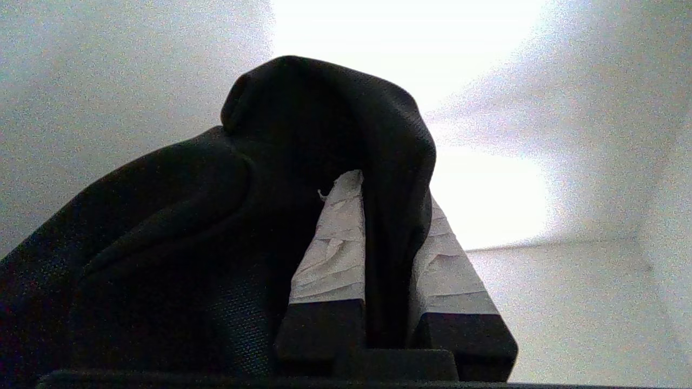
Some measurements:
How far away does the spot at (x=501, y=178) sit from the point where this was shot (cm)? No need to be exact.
60 centimetres.
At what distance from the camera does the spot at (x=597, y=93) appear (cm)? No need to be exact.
45 centimetres.
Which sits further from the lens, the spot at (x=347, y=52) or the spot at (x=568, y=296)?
The spot at (x=568, y=296).
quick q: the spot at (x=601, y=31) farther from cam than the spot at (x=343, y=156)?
Yes.
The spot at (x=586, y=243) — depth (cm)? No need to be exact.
69 centimetres.
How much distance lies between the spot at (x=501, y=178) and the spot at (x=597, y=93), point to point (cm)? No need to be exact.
19 centimetres.
